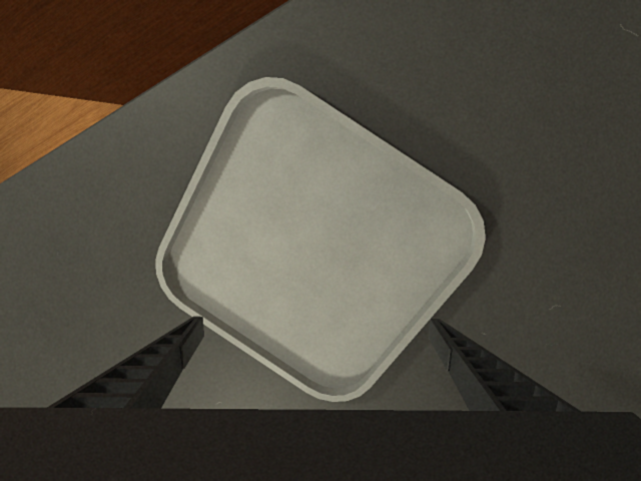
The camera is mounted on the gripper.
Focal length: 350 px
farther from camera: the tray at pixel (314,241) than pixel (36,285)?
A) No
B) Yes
A)
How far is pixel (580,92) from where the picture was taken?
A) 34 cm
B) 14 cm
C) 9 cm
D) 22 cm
D)
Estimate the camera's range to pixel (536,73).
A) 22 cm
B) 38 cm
A)
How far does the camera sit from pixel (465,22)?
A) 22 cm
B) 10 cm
A)
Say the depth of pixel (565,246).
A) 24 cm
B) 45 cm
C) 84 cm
A)
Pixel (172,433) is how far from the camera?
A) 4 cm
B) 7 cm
B)
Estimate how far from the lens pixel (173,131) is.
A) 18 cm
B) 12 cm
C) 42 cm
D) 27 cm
D)
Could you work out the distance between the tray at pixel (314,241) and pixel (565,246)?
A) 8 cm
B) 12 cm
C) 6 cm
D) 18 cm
D)
